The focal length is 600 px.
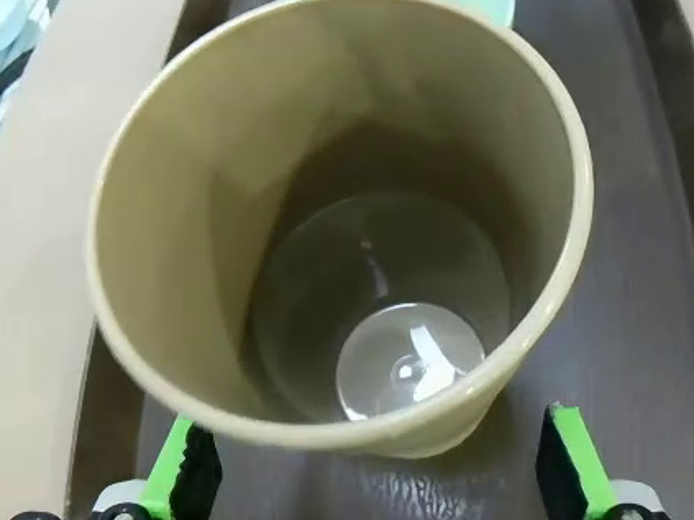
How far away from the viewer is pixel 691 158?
0.243 meters

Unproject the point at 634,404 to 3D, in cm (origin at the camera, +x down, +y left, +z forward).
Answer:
(5.8, -11.4, 21.5)

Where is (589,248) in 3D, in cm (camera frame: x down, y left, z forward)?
(-0.5, -10.6, 24.5)

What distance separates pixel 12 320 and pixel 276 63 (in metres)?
0.260

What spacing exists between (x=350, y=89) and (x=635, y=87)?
0.210 metres

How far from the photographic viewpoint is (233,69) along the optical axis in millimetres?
118

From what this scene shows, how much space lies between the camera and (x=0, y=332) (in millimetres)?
298

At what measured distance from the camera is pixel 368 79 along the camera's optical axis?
0.128 m

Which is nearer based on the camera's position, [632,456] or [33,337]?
[632,456]

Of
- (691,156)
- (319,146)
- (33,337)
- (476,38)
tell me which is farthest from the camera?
(33,337)

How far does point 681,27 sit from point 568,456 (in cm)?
25.0

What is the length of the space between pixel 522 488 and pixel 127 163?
0.185 meters

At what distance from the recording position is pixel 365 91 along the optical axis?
13.1 cm

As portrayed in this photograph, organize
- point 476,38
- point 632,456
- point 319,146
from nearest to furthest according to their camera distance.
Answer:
point 476,38 → point 319,146 → point 632,456

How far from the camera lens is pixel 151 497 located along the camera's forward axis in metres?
0.100

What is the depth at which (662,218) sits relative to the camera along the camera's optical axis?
9.57 inches

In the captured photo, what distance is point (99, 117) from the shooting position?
1.142 feet

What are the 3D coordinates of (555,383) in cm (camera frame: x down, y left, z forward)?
(5.0, -8.3, 22.6)

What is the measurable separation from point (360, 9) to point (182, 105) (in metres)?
0.040

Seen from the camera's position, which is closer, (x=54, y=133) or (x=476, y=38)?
(x=476, y=38)

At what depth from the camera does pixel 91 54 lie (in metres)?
0.378

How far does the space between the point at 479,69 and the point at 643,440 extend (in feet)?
0.565

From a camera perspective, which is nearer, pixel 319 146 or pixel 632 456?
pixel 319 146
